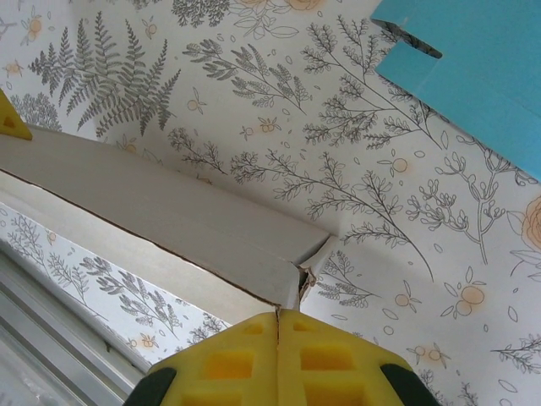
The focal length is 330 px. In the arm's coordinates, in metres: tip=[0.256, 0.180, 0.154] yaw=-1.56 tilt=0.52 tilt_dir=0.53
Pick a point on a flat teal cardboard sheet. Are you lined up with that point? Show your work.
Flat teal cardboard sheet: pixel (473, 68)
Where the gripper would land: (330, 254)
Gap right in the image ≈ 0.085 m
Gap up in the image ≈ 0.111 m
Image right, in the arm's axes = (cos(yaw), sin(yaw)) = (cos(-1.56), sin(-1.56)) = (0.011, -1.000)
Image up, in the arm's axes = (-sin(yaw), cos(yaw)) = (1.000, 0.011)
Move = gap right * image right + gap up * image up = 0.085 * (0.011, -1.000) + 0.111 * (1.000, 0.011) = (0.112, -0.084) m
Goal = tip + move = (0.256, 0.180) + (0.112, -0.084) = (0.368, 0.096) m
Length of the move = sqrt(0.112^2 + (-0.084)^2) = 0.140 m
Lined up (within 0.02 m)? 0.140 >= 0.02, so no
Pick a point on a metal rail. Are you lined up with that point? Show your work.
Metal rail: pixel (51, 338)
Where the gripper would land: (330, 254)
Gap right in the image ≈ -0.260 m
Gap up in the image ≈ -0.086 m
Image right, in the arm's axes = (cos(yaw), sin(yaw)) = (cos(-1.56), sin(-1.56)) = (0.011, -1.000)
Image up, in the arm's axes = (-sin(yaw), cos(yaw)) = (1.000, 0.011)
Move = gap right * image right + gap up * image up = -0.260 * (0.011, -1.000) + (-0.086) * (1.000, 0.011) = (-0.089, 0.259) m
Goal = tip + move = (0.256, 0.180) + (-0.089, 0.259) = (0.167, 0.439) m
Length of the move = sqrt((-0.089)^2 + 0.259^2) = 0.274 m
Lined up (within 0.02 m)? 0.274 >= 0.02, so no
